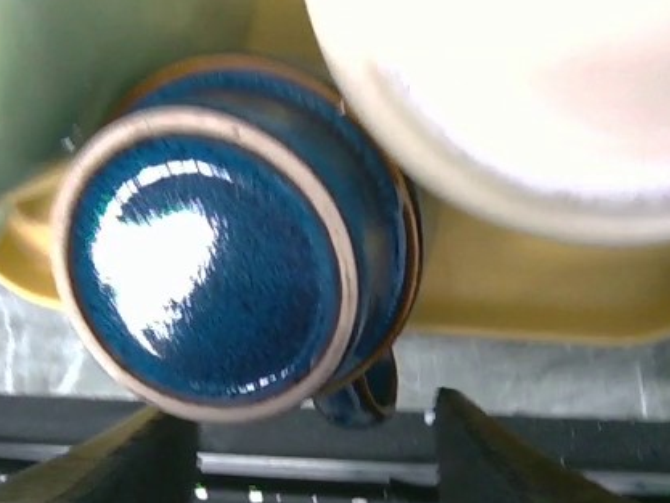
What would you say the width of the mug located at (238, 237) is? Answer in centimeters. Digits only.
5.9
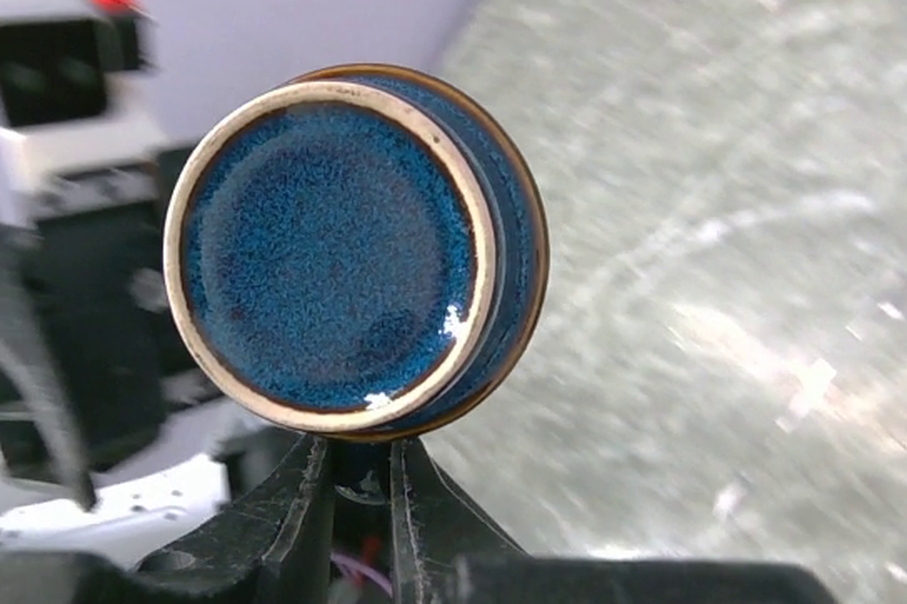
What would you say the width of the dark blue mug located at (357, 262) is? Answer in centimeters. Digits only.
6.0
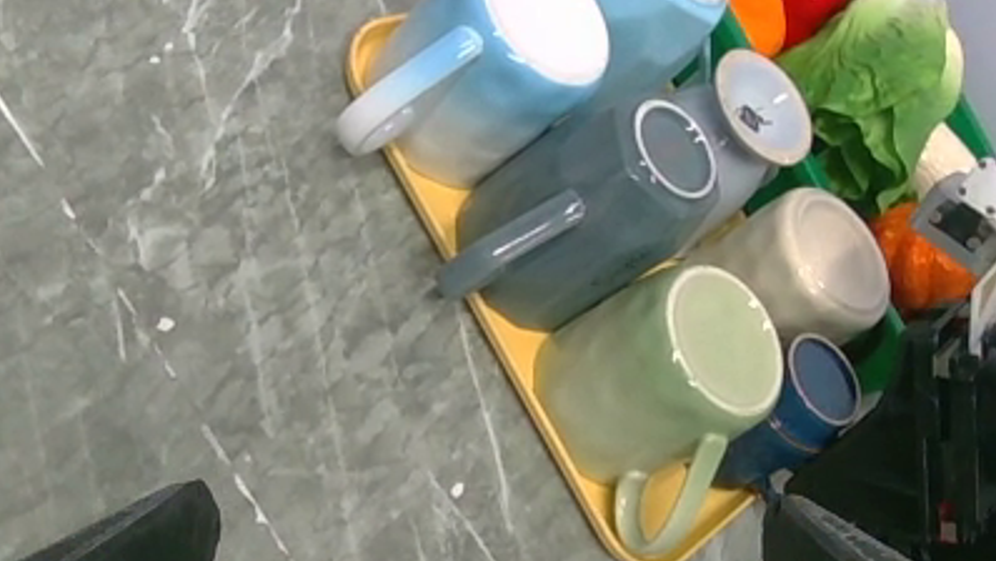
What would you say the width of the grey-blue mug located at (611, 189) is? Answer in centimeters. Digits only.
7.5
